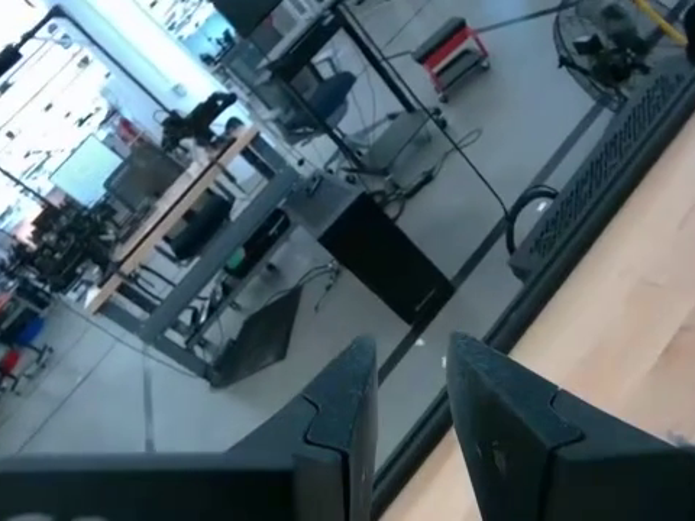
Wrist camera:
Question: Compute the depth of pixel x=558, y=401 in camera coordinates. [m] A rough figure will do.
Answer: 0.07 m.

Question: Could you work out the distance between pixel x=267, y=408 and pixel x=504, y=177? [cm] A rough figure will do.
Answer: 168 cm.

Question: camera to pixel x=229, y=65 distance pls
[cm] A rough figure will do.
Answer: 307 cm.

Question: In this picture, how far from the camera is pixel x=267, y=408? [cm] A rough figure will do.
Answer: 239 cm.

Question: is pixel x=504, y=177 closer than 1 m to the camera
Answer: No.

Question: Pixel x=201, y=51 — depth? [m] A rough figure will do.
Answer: 3.28 m.

